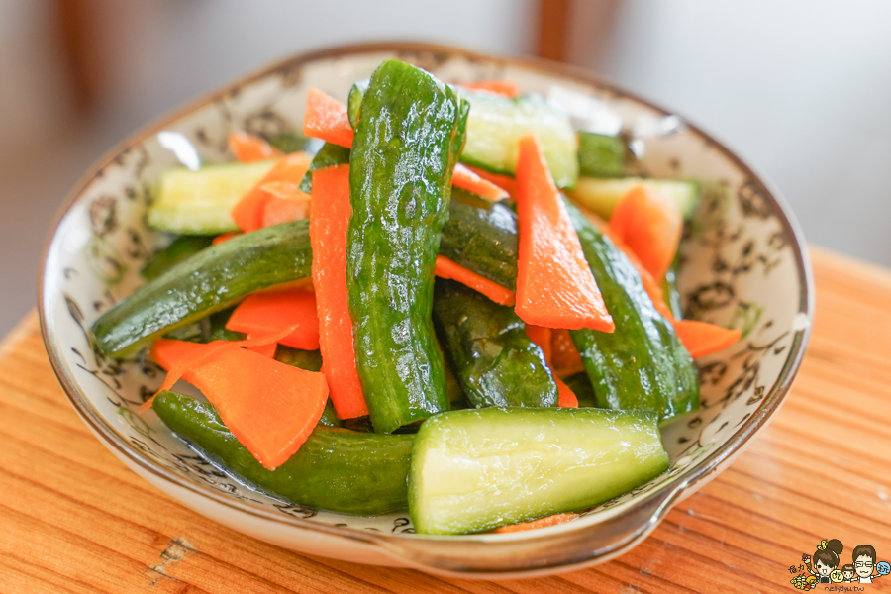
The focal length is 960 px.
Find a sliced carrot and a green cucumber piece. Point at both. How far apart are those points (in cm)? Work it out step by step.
Sliced carrot: at (334, 288), depth ≈ 18.2 cm
Green cucumber piece: at (400, 241), depth ≈ 17.5 cm
Gap in the image plane ≈ 1.5 cm
Depth gap = 18.2 - 17.5 = 0.7 cm
Total distance = sqrt(gap in the image plane^2 + depth gap^2) = sqrt(1.5^2 + 0.7^2) = 1.7 cm
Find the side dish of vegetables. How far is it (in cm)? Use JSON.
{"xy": [424, 308], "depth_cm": 18.0}
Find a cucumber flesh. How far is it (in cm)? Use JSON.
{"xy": [526, 463], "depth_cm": 16.4}
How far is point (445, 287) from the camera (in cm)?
19.5
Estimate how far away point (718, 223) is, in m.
0.24
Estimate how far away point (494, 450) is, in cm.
16.4
